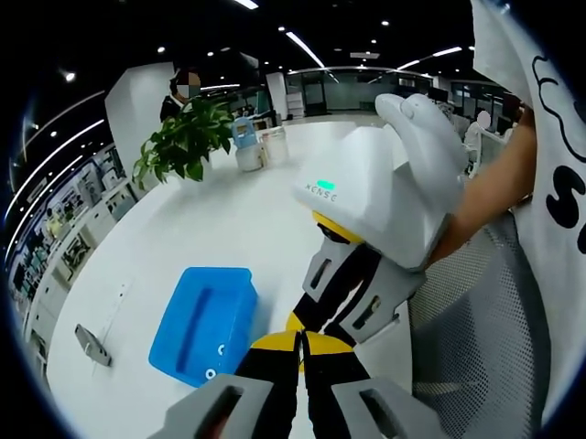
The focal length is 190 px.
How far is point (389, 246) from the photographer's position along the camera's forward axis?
6.9cm

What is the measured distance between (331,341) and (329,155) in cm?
9.4

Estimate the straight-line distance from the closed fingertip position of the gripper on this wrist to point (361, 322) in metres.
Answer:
0.04

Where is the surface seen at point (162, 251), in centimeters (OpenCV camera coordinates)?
(-35.5, 4.2, 39.5)

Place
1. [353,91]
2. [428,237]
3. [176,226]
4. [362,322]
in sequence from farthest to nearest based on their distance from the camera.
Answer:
[353,91]
[176,226]
[362,322]
[428,237]

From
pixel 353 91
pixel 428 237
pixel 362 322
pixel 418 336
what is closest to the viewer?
pixel 428 237

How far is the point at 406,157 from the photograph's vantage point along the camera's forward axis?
0.199 ft

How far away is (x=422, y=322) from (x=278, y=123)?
218.9cm

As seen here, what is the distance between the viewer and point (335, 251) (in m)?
0.14

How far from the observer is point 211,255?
357 millimetres

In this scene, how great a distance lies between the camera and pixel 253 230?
1.302 feet

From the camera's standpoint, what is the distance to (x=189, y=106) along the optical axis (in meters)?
0.43

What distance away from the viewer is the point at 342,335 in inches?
4.84

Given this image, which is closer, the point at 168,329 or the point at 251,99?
the point at 168,329

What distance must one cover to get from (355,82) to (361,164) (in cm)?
602.7

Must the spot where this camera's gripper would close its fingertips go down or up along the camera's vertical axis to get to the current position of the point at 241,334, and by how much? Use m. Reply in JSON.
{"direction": "down", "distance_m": 0.064}

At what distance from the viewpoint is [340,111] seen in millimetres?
4630

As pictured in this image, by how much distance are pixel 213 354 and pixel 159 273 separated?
0.813 ft

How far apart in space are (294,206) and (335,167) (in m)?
0.37

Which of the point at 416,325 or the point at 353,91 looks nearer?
the point at 416,325

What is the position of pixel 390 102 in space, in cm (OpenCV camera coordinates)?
(3.9, -5.8, 6.3)

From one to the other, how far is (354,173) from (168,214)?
67.7cm

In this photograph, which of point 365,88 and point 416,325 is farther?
point 365,88

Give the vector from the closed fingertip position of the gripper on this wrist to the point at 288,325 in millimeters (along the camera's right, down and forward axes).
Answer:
(-15, 20, 37)

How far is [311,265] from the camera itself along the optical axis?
6.03 inches

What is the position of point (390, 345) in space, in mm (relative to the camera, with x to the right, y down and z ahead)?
(109, 137, 190)

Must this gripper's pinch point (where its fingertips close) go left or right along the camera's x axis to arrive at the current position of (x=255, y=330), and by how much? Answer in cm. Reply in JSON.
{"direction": "left", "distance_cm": 6.8}
